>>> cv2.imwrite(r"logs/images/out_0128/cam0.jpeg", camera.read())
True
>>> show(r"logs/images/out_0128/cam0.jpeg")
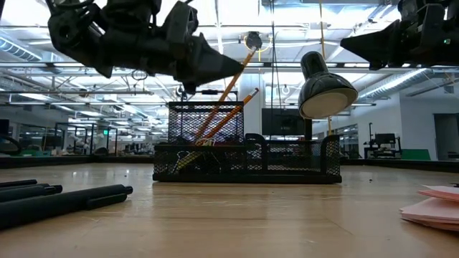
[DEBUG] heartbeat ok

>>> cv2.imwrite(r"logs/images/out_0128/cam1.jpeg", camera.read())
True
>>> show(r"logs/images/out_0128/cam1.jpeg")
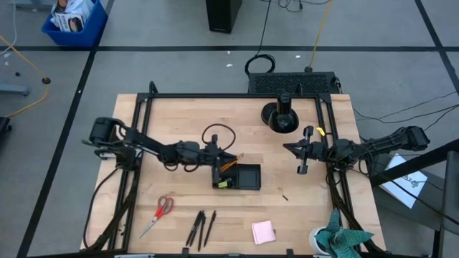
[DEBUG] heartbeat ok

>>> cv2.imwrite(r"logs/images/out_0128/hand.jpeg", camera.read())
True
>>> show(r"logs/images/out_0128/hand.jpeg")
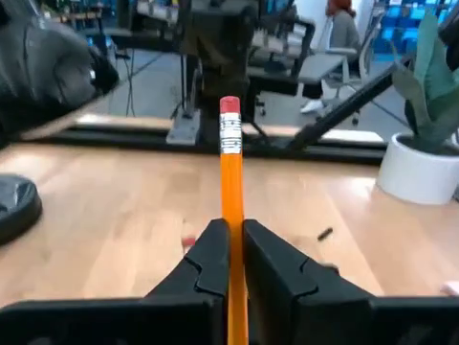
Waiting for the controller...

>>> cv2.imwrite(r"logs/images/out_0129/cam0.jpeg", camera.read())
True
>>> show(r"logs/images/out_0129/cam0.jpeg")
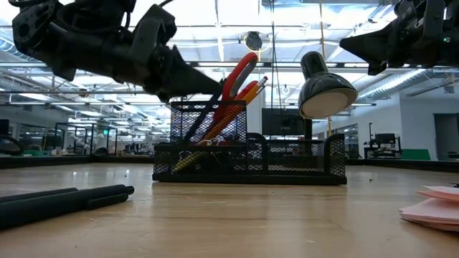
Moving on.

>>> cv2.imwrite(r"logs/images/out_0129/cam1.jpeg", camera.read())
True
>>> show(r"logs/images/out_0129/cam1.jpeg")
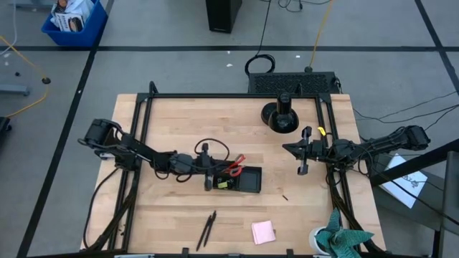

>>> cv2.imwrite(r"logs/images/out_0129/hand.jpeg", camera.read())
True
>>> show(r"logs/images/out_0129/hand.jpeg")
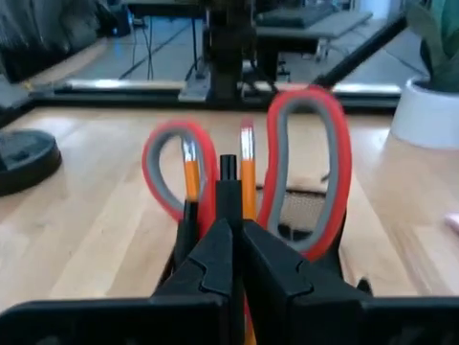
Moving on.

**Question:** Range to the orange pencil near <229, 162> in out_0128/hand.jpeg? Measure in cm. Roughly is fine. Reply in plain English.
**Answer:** It's 10 cm away.

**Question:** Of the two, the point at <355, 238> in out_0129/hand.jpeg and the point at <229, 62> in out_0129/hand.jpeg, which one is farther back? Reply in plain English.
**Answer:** Probably the point at <229, 62> in out_0129/hand.jpeg.

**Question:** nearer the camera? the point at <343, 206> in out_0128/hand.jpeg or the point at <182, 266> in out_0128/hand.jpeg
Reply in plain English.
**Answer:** Pretty sure it's the point at <182, 266> in out_0128/hand.jpeg.

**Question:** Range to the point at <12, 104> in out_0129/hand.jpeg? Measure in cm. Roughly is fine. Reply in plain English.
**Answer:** About 54 cm.

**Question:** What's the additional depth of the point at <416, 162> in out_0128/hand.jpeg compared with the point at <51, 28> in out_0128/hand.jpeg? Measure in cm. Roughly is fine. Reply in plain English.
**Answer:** Around 18 cm, I think.

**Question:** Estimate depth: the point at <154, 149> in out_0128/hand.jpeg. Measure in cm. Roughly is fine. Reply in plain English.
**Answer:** 54 cm or so.

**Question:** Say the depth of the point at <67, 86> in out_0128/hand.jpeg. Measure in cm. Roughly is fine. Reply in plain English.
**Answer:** Roughly 26 cm.

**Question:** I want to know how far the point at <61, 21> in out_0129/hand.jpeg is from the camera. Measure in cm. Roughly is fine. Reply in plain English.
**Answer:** Depth: 28 cm.

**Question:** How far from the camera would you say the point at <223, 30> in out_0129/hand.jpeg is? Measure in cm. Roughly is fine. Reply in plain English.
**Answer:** The camera is 48 cm from the point at <223, 30> in out_0129/hand.jpeg.

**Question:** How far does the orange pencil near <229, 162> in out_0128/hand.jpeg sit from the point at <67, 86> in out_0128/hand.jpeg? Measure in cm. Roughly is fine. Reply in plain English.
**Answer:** My estimate is 22 cm.

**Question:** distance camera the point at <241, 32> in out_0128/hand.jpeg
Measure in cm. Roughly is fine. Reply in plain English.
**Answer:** That's 29 cm.

